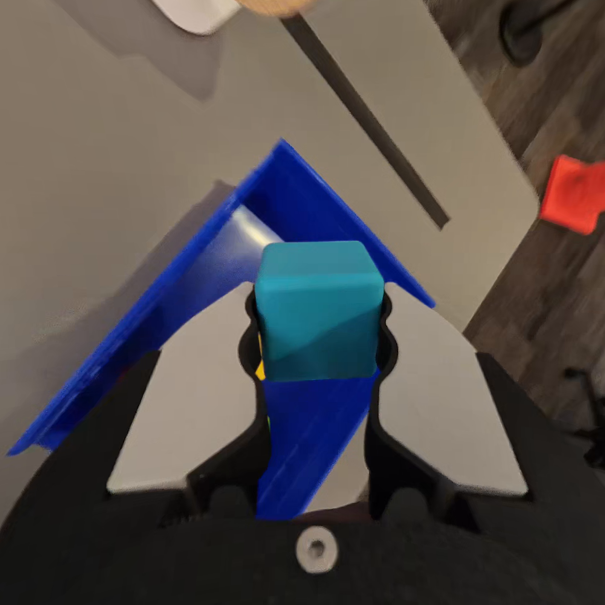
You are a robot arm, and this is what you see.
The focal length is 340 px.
Tell me how far it is between the point at (464, 511) and the blue bin near (221, 257). -> 13.0 inches.
Camera distance of the light blue cube near (317, 310)? -> 4.4 inches.
Find the distance between the point at (363, 114) and the light blue cube near (317, 310). -> 14.9 inches.
Can you see whether the point at (233, 135) or the point at (464, 511) is farther from the camera? -> The point at (233, 135).
If you stretched a string from the point at (151, 463) straight to the point at (233, 135), how long would it be? -> 13.9 inches.
Verify: the point at (161, 25) has smaller depth from the camera than the point at (307, 279). -> No.
When you look at this photo, can you tell me which of the two, the point at (1, 273) or the point at (151, 463), is positioned farther away from the camera that took it? -> The point at (1, 273).
Now find how far the point at (307, 279) is from the point at (161, 25). -> 13.7 inches.
